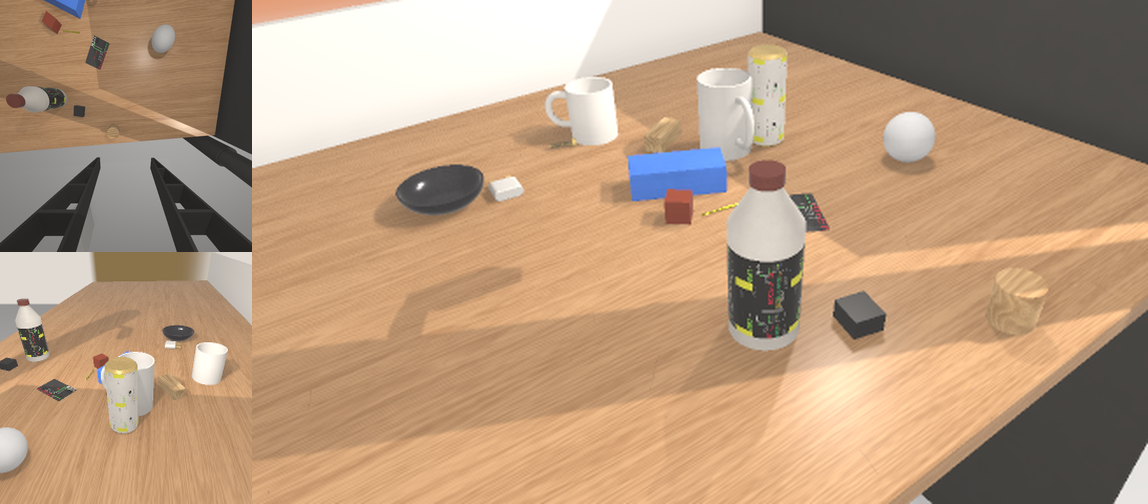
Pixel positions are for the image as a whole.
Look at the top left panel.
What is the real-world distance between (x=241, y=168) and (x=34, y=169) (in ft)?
6.964

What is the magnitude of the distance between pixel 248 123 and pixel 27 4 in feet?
2.447

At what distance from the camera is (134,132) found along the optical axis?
0.450 meters

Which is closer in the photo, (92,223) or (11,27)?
(11,27)

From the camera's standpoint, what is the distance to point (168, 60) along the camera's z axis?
38.0 centimetres

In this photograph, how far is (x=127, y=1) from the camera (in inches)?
13.14

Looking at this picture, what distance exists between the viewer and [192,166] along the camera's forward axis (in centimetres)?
161.6

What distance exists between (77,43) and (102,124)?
0.914ft

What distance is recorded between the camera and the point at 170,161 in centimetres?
158.9

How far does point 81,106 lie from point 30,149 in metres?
0.297

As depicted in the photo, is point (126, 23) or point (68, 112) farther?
point (68, 112)

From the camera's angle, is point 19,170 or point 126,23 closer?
point 126,23

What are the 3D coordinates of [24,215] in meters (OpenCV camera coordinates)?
(-1.656, 1.451, 1.820)

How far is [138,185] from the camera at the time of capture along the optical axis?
1698 millimetres

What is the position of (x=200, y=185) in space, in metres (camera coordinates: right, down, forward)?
(1.149, 0.921, 1.718)

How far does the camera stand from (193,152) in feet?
5.095

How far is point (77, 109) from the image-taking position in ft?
1.312
